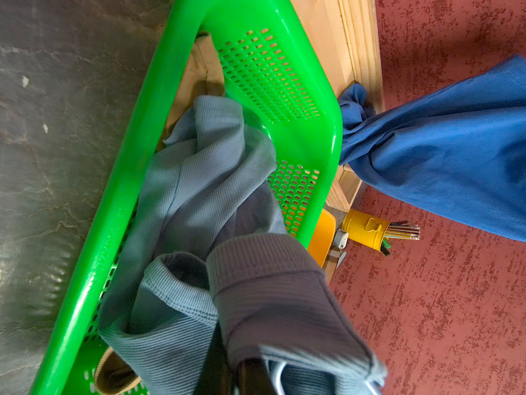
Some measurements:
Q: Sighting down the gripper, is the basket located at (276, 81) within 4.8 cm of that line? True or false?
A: false
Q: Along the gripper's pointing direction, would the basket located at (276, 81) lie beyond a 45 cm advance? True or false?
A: false
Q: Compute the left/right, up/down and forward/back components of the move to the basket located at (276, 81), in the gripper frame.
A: right by 4.4 cm, then up by 8.3 cm, then forward by 19.1 cm
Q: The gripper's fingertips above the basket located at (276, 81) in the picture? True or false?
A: false
